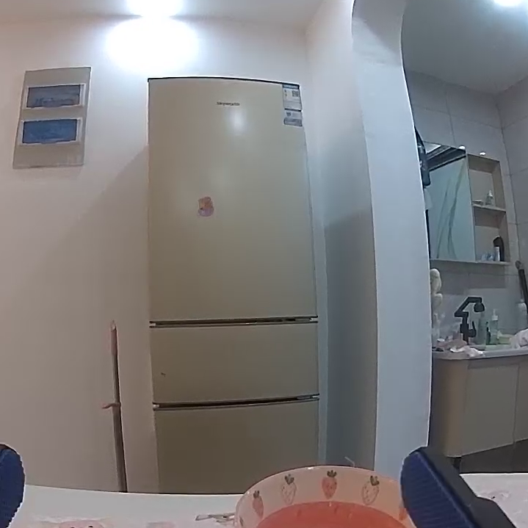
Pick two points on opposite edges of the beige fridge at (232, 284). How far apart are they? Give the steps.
Actual size ≈ 51.3 cm
Opposite edges: (149, 286), (314, 283)
Size in pixels = √((314 - 149)² + (286 - 283)²) = 165 px
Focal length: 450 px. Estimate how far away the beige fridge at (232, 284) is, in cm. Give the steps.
Depth = focal length · actual size / size in pixels = 450 · 51.3 / 165 = 139.9 cm
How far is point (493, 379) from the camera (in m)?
1.539
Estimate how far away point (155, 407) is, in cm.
132.9
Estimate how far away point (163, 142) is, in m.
1.348
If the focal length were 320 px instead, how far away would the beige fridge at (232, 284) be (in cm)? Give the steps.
Depth = focal length · actual size / size in pixels = 320 · 51.3 / 165 = 99.5 cm
